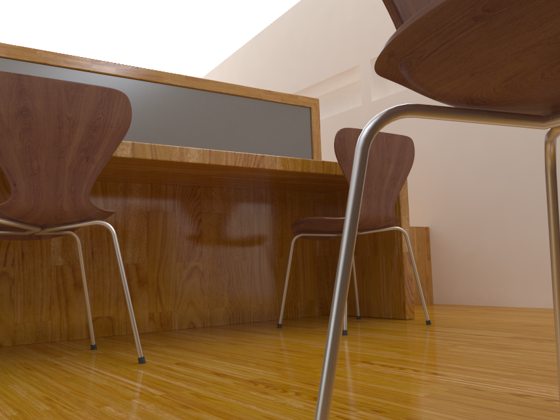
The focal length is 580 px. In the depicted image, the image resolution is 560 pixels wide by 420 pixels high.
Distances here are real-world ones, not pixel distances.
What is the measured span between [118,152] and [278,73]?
2868 millimetres

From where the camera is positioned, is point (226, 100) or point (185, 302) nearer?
point (185, 302)

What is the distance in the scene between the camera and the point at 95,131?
141 centimetres

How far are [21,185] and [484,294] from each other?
90.6 inches

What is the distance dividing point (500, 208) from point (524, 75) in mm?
2574

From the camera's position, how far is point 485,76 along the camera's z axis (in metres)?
0.44

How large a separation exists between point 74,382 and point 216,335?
807mm

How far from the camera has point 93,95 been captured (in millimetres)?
1412

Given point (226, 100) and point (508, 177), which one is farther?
point (508, 177)

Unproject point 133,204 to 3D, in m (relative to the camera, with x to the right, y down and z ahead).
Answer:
(-0.55, -0.02, 2.15)

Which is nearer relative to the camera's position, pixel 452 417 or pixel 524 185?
pixel 452 417

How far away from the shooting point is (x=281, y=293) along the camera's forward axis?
2.51 m

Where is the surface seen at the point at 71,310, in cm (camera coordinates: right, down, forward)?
(-72, 35, 197)

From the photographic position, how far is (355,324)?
2.19 m

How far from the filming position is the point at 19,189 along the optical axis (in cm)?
132

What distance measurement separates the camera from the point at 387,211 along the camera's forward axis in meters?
2.09

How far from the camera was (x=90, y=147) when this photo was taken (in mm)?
1410

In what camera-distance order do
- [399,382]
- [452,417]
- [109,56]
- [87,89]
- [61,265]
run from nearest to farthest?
[452,417]
[399,382]
[87,89]
[61,265]
[109,56]

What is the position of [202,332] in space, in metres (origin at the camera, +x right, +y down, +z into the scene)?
(-0.28, 0.44, 2.08)

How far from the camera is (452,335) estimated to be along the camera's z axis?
5.86ft

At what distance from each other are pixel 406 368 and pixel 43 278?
127 cm

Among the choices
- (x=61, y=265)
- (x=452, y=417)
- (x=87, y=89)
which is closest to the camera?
(x=452, y=417)

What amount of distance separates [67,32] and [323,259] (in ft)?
18.4
